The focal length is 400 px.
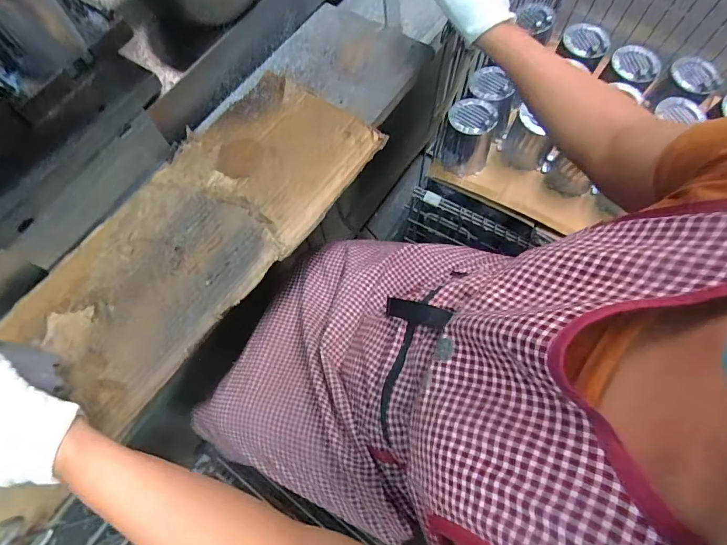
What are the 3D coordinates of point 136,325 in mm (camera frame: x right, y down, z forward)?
(-250, 59, 444)

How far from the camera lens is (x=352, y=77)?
563 mm

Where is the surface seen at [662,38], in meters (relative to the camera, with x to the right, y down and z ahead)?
(0.902, -0.706, 1.217)

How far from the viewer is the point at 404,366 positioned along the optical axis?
1.501 feet

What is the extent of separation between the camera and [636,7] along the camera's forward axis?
1176mm

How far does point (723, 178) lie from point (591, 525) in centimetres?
21.9

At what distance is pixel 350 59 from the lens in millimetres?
574

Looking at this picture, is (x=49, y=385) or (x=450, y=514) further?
(x=49, y=385)

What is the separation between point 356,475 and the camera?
0.463 metres

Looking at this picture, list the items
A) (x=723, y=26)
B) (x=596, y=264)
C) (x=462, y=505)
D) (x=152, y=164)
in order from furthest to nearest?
1. (x=723, y=26)
2. (x=152, y=164)
3. (x=596, y=264)
4. (x=462, y=505)

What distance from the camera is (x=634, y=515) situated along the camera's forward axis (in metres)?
0.183

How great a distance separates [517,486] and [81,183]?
1.716ft

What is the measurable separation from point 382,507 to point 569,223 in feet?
1.936

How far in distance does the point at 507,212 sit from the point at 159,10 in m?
0.638

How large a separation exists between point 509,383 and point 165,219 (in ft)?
1.435

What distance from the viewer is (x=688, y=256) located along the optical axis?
0.757 feet

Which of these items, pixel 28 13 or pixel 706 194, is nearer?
pixel 706 194

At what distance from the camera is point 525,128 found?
69.7 centimetres

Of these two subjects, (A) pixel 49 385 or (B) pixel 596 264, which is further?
(A) pixel 49 385

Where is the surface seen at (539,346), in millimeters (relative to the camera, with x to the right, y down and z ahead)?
(98, 41, 223)

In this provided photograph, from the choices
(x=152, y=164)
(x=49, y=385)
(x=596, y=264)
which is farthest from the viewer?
(x=152, y=164)

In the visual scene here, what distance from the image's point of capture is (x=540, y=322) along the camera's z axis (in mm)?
237

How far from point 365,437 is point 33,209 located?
44.1cm
